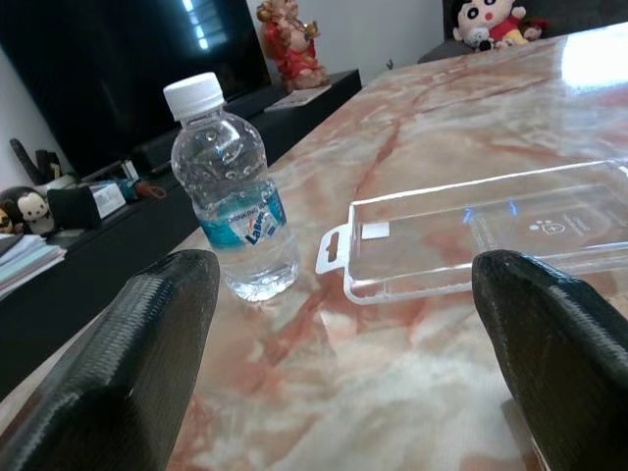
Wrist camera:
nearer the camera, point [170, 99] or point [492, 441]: point [492, 441]
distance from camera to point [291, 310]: 9 inches
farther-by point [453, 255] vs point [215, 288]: 5 inches
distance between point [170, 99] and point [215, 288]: 5 inches
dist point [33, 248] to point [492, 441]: 34 inches
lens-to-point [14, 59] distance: 34 inches
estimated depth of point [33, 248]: 29 inches
